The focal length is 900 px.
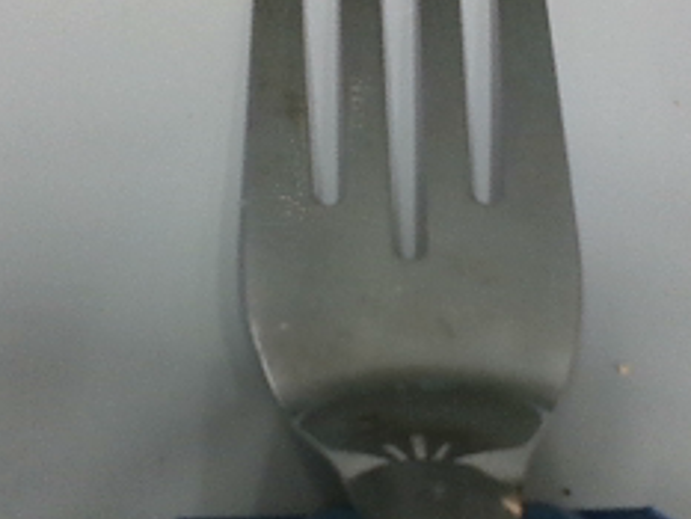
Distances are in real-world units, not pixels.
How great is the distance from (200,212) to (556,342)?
0.048 metres

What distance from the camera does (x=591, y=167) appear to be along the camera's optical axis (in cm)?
12.3

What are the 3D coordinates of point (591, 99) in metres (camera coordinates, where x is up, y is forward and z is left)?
(0.022, 0.128, -0.035)

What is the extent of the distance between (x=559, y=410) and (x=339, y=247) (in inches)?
1.32

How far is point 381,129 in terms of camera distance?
12.2 centimetres

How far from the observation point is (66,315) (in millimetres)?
113

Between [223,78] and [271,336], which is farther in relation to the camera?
[223,78]

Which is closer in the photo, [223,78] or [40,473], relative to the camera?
[40,473]

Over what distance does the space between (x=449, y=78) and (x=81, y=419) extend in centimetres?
6.6

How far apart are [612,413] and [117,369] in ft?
0.198

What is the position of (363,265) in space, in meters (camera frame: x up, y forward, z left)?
(-0.001, 0.112, -0.002)

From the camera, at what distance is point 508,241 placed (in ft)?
0.378

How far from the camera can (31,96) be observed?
4.97 inches

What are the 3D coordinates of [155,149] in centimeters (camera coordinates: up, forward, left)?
(1.5, 12.3, 2.5)

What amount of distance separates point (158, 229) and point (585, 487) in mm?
62

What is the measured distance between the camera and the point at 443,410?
10.3 centimetres

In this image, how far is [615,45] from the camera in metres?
0.132

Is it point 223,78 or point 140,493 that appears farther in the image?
point 223,78

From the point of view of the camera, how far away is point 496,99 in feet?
0.413

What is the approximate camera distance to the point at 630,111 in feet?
0.416

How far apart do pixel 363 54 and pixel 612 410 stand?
5.8 cm
